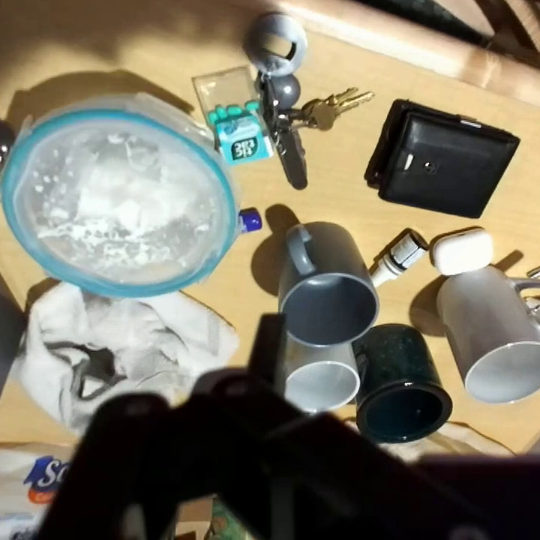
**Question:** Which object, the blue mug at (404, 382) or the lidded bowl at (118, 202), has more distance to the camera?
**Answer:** The blue mug

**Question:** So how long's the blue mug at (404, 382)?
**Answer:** Around 13.2 centimeters

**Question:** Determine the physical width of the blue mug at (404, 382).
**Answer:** Around 8.3 centimeters

